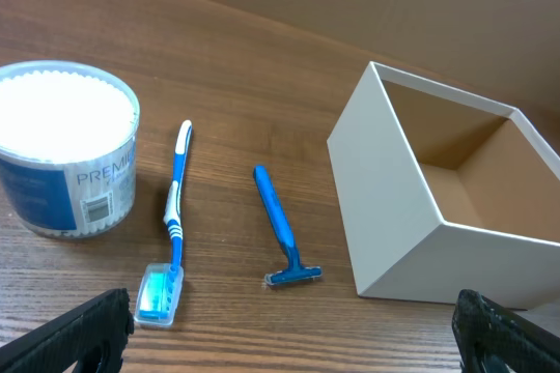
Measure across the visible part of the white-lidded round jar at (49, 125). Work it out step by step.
Actual size ≈ 10.6 cm
Edge pixels: (43, 233), (53, 61)
Size in pixels = √((53 − 43)² + (233 − 61)²) = 172 px
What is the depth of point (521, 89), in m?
0.696
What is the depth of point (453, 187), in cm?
41.0
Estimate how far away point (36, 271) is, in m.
0.201
